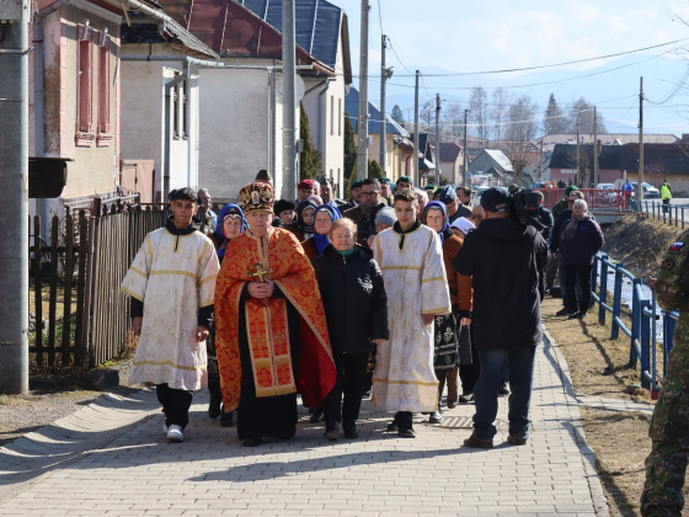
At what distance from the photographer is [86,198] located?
20525mm

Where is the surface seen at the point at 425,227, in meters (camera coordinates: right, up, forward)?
(0.62, 0.24, 9.57)

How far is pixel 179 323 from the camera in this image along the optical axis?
9117mm

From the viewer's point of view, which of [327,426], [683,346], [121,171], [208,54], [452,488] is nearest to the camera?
[683,346]

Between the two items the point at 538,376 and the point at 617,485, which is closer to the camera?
the point at 617,485

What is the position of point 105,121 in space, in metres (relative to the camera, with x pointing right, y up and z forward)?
(-4.33, 2.48, 22.29)

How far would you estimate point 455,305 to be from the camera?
10.6 metres

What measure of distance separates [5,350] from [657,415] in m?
6.05

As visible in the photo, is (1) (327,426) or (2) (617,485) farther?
(1) (327,426)

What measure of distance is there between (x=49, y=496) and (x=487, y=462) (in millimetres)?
2916

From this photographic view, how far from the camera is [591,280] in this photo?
19384 millimetres

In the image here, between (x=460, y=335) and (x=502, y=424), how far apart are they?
112 centimetres

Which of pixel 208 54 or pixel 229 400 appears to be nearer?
pixel 229 400

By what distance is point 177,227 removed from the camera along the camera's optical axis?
915 cm

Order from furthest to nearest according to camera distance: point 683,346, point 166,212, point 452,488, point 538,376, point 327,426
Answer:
1. point 166,212
2. point 538,376
3. point 327,426
4. point 452,488
5. point 683,346

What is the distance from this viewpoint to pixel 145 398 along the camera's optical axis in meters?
11.5

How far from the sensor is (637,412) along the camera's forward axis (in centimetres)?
1056

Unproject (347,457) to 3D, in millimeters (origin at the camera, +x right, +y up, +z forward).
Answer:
(21, -1364, 8504)

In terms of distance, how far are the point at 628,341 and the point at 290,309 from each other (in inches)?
323

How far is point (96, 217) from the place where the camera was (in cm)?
1215

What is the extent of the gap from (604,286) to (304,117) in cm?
2562

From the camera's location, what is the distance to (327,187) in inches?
632

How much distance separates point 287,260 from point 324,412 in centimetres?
136
